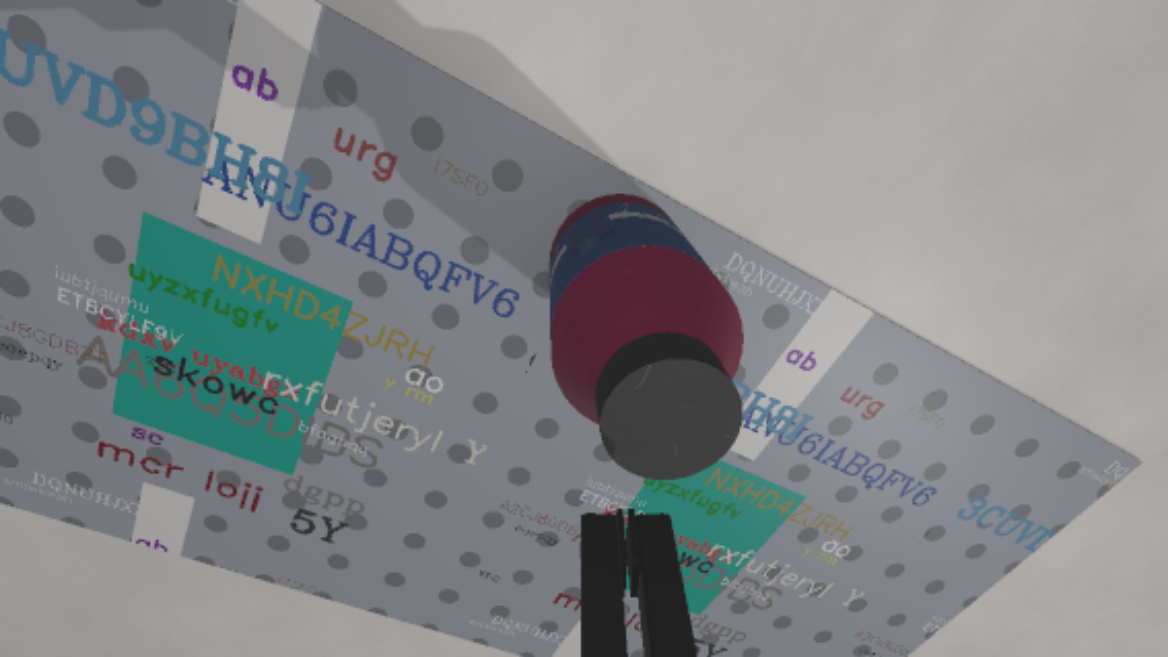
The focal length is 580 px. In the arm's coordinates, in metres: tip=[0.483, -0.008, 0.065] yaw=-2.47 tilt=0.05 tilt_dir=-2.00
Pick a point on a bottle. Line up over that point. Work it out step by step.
Bottle: pixel (643, 338)
Going straight down, the gripper lands at: (607, 428)
Gap right in the image ≈ 0.005 m
Gap up in the image ≈ 0.032 m
Image right, in the arm's axes = (cos(yaw), sin(yaw)) = (cos(-2.47), sin(-2.47)) = (-0.783, -0.622)
Image up, in the arm's axes = (-sin(yaw), cos(yaw)) = (0.622, -0.783)
Move = gap right · image right + gap up · image up = 0.005 · (-0.783, -0.622) + 0.032 · (0.622, -0.783) = (0.016, -0.028) m
Target = tip + move = (0.483, -0.008) + (0.016, -0.028) = (0.499, -0.036) m
Length of the move = √(0.016² + (-0.028)²) = 0.032 m
Already lined up (within 0.02 m)? 0.032 ≥ 0.02, so no
